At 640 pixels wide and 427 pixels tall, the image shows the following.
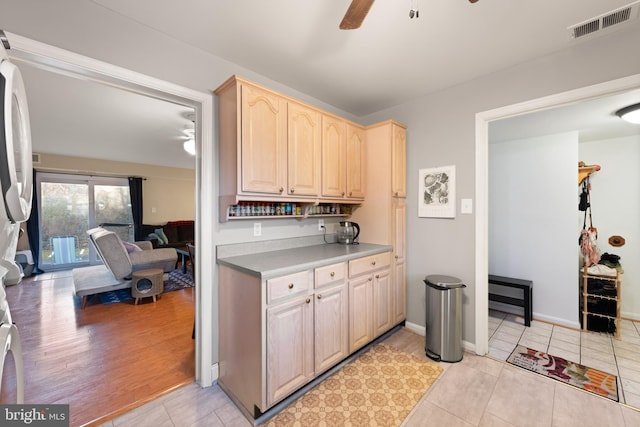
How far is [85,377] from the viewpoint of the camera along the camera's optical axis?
212 cm

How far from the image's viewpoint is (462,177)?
2518mm

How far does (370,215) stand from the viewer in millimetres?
2885

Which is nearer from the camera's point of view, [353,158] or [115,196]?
[353,158]

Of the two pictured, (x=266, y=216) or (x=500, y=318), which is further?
(x=500, y=318)

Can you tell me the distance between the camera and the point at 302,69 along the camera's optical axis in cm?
225

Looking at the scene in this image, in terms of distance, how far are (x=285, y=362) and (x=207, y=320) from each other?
71cm

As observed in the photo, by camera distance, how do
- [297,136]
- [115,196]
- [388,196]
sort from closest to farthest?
[297,136] → [388,196] → [115,196]

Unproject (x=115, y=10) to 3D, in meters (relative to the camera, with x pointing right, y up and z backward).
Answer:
(-1.25, 1.24, -1.58)

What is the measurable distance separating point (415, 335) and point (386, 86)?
2.62 metres

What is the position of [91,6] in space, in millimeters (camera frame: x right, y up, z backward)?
(-1348, 1221, -1523)

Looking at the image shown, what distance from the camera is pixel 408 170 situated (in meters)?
2.92

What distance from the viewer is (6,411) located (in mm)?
917

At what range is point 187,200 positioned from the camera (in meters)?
7.50

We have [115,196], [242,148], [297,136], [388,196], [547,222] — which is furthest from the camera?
[115,196]

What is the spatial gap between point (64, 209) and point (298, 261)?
22.0ft

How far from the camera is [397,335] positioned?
9.11ft

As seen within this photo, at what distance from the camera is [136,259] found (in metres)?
4.36

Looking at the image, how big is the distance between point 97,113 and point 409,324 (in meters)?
4.59

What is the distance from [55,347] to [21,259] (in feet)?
12.7

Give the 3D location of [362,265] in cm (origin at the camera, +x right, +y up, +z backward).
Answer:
(38, -47, -234)

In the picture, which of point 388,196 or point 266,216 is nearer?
point 266,216

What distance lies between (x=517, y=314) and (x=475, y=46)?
3216mm
